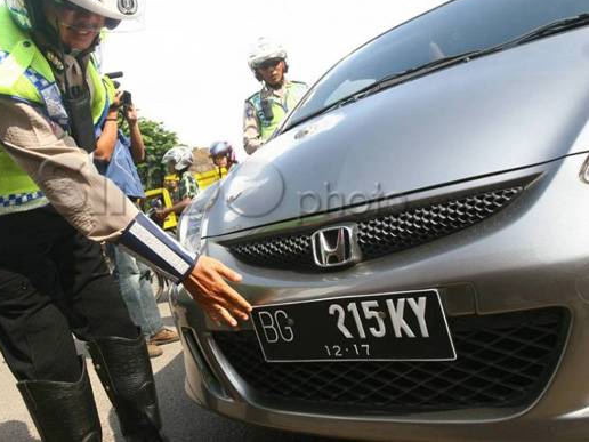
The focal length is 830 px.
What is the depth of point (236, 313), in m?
2.130
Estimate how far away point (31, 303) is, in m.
2.326
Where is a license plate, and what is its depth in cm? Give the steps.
Position in the image: (356, 329)
Opposite edges: (256, 331), (448, 327)
Size in the image = √((448 − 256)² + (331 − 327)²) = 192 px
Actual size ≈ 45.3 cm
Depth = focal length × actual size / size in the image = 830 × 45.3 / 192 = 195.8 cm
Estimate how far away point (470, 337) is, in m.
1.862
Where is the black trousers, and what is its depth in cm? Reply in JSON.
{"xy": [39, 289], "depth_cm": 236.1}
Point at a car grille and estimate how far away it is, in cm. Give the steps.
Position in the image: (419, 387)
Opposite edges: (244, 380), (559, 353)
Size in the image = √((559 − 244)² + (380 − 353)²) = 316 px
Actual size ≈ 72.9 cm
Depth = focal length × actual size / size in the image = 830 × 72.9 / 316 = 191.5 cm
